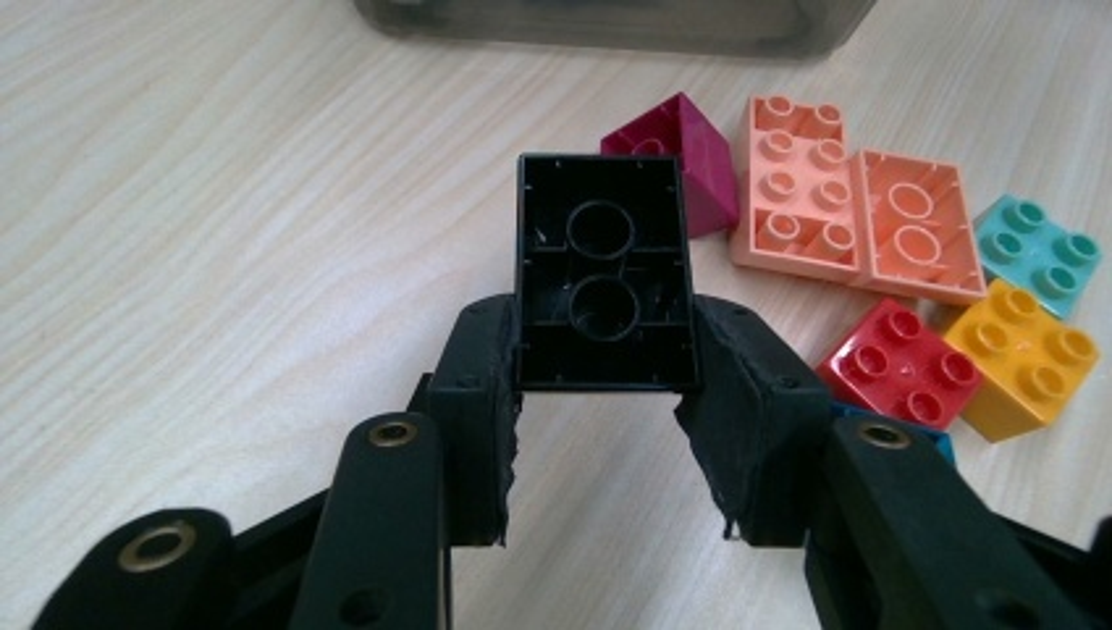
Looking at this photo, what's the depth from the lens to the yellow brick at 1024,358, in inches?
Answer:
6.0 inches
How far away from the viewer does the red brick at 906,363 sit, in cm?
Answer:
14.7 centimetres
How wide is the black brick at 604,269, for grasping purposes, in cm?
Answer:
3.1 centimetres
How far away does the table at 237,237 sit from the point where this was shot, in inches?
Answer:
6.8 inches
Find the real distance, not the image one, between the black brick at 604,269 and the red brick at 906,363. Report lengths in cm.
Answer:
9.6 centimetres
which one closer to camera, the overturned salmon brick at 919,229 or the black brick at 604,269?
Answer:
the black brick
